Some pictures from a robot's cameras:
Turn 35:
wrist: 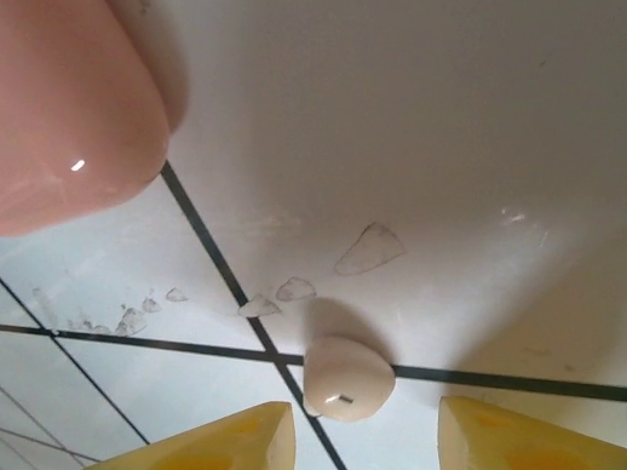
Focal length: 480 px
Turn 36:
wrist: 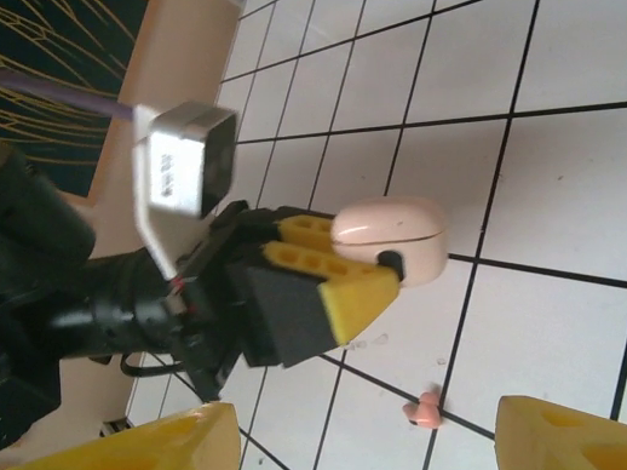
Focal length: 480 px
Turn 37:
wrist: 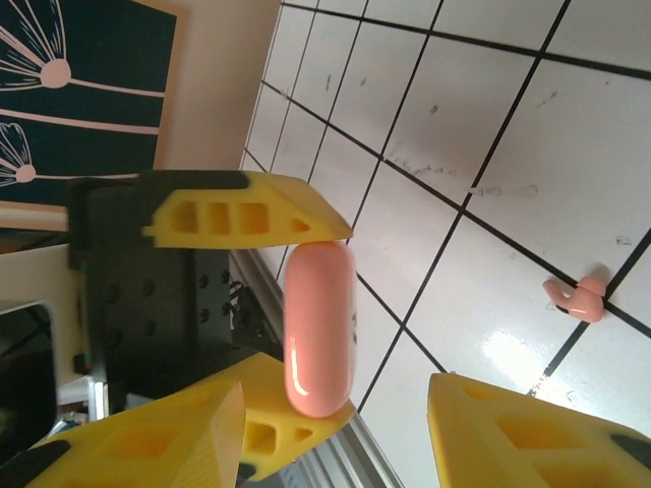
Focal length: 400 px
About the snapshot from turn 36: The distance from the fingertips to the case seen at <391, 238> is 12.8cm.
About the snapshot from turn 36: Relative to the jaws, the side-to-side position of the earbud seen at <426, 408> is 4.3cm right.
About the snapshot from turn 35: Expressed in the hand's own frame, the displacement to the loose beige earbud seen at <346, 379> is 0.4cm left, 0.9cm up and 0.2cm forward.
